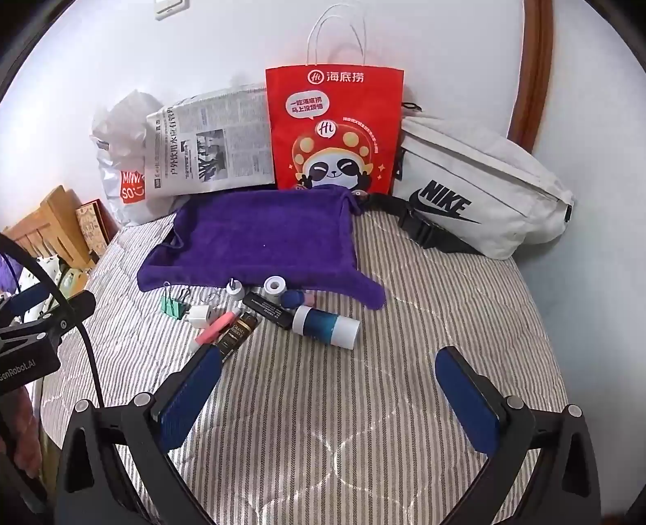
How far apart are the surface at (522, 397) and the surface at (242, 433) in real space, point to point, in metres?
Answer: Approximately 0.352 m.
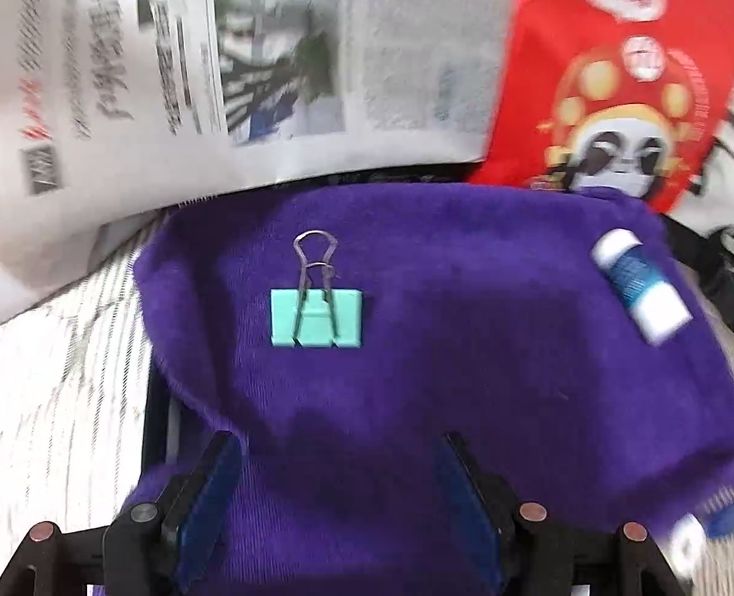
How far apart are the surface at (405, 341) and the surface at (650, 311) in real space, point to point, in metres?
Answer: Approximately 0.143 m.
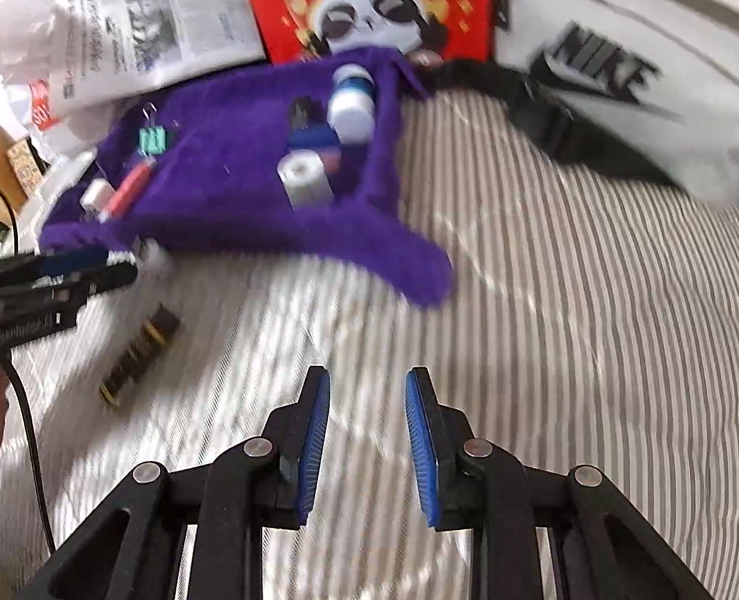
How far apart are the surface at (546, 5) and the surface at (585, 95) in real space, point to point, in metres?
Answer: Approximately 0.082 m.
